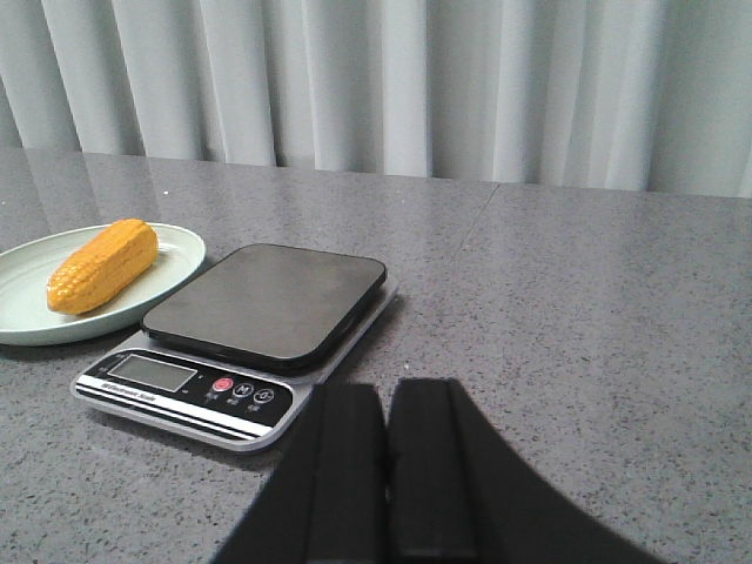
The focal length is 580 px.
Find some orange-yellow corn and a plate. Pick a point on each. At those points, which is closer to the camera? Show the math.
Orange-yellow corn: at (111, 261), depth ≈ 47.9 cm
Plate: at (27, 264), depth ≈ 55.6 cm
Compare the depths: 47.9 < 55.6
Closer: orange-yellow corn
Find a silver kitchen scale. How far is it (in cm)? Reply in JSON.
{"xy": [226, 361], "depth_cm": 36.9}
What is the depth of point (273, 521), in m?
0.071
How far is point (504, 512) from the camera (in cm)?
7.0
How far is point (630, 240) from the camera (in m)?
0.557
